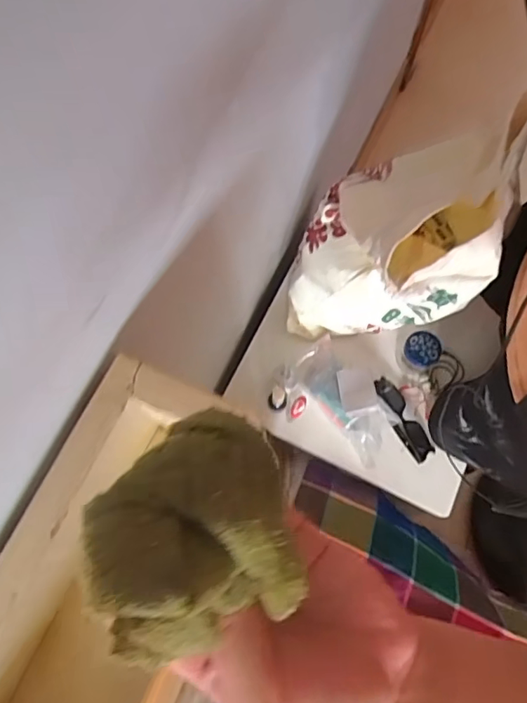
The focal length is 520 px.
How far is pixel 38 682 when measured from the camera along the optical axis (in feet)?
1.283

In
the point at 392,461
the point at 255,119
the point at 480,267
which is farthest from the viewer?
the point at 392,461

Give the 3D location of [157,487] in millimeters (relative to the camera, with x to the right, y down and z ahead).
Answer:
(-35, 45, 174)

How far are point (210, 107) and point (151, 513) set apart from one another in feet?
0.915

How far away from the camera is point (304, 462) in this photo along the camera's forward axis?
79.2cm

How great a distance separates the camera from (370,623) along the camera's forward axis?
209mm

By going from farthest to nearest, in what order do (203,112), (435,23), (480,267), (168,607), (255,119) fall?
1. (435,23)
2. (480,267)
3. (255,119)
4. (203,112)
5. (168,607)

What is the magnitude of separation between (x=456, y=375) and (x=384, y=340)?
0.421 feet

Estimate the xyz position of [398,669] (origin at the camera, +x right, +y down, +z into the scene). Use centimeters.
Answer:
(5.3, 12.4, 20.5)

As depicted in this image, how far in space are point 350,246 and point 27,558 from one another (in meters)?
0.523

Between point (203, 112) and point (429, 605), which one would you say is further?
point (429, 605)

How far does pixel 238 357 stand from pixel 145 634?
0.683 meters

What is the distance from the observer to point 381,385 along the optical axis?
0.805m

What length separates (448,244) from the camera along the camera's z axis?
28.39 inches

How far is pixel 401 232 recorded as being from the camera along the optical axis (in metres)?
0.488

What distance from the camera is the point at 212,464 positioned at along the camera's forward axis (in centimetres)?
17.8

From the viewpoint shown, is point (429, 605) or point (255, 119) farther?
point (429, 605)

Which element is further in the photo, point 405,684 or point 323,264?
point 323,264

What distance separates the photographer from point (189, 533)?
16.6 cm

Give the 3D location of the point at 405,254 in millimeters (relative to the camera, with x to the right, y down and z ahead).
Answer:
(155, -106, 553)

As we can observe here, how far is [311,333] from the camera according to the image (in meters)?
0.817

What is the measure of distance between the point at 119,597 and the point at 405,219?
453 mm

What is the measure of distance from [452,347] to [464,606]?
0.376 meters
